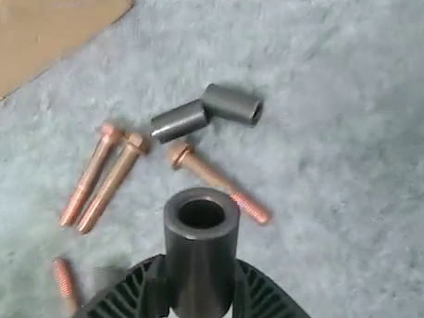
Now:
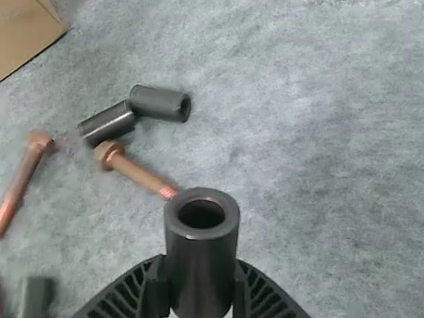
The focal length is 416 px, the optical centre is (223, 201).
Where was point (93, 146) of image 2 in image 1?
[163, 142]
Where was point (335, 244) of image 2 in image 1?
[393, 263]
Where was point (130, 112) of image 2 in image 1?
[203, 112]
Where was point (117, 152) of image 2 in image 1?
[188, 152]
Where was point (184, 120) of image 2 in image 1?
[255, 123]
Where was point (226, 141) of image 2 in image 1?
[296, 149]
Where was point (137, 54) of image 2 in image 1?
[206, 41]
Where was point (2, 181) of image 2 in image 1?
[70, 163]
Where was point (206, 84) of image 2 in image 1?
[279, 87]
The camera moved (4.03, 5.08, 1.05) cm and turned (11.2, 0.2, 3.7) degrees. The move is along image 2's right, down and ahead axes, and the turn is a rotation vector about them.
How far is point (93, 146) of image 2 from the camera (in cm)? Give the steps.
Match in image 1: (163, 142)
Lens distortion: small
With the camera's turn undone = (163, 142) rotated by (-11.2, -0.2, -3.7) degrees = (161, 228)
Parallax in y = 228 - 146 = 82 px
Pixels from centre = 228 - 201 = 27 px
Depth = (focal length * move down - pixels from centre * move ahead) / parallax = (416 * 5.08 - 27 * 1.05) / 82 = (2113.28 - 28.35) / 82 = 2084.93 / 82 = 25.4 cm
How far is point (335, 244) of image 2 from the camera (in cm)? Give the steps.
Match in image 1: (393, 263)
Lens distortion: small
With the camera's turn undone = (393, 263) rotated by (-11.2, -0.2, -3.7) degrees = (406, 338)
Parallax in y = 338 - 244 = 94 px
Pixels from centre = 338 - 201 = 137 px
Depth = (focal length * move down - pixels from centre * move ahead) / parallax = (416 * 5.08 - 137 * 1.05) / 94 = (2113.28 - 143.85) / 94 = 1969.43 / 94 = 21.0 cm
